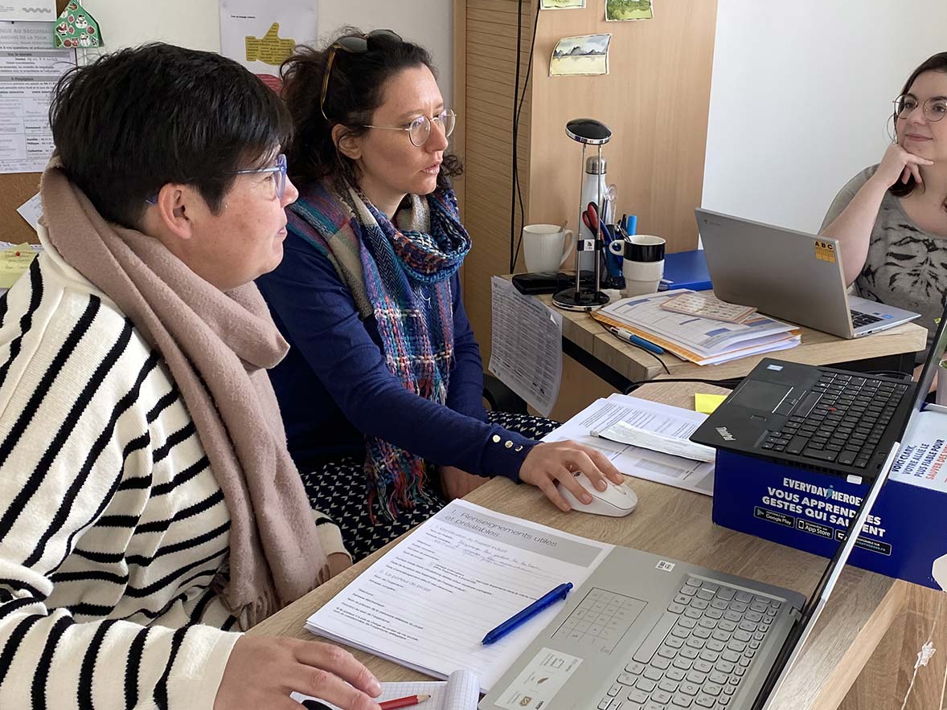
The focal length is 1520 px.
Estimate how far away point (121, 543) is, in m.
1.524
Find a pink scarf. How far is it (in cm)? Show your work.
Pixel: (211, 392)
Opposite edges: (54, 157), (311, 588)
Apparent size = √((311 - 54)² + (588 - 157)²) = 502 px
Physical size ≈ 53.4 cm
Depth = focal length · physical size / apparent size = 1520 · 53.4 / 502 = 161.7 cm
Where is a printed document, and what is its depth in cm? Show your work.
Pixel: (457, 593)
Opposite edges: (309, 631), (610, 545)
Apparent size = √((610 - 309)² + (631 - 545)²) = 313 px
Physical size ≈ 31.9 cm
Depth = focal length · physical size / apparent size = 1520 · 31.9 / 313 = 154.9 cm
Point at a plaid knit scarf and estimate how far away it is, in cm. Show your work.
Pixel: (396, 302)
Opposite edges: (354, 189), (419, 501)
Apparent size = √((419 - 354)² + (501 - 189)²) = 319 px
Physical size ≈ 45.6 cm
Depth = focal length · physical size / apparent size = 1520 · 45.6 / 319 = 217.3 cm
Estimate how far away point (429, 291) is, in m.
2.279
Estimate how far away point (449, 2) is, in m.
2.991
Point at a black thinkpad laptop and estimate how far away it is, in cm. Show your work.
Pixel: (826, 408)
Opposite edges: (694, 440), (936, 369)
Apparent size = √((936 - 694)² + (440 - 369)²) = 252 px
Physical size ≈ 28.4 cm
Depth = focal length · physical size / apparent size = 1520 · 28.4 / 252 = 171.3 cm
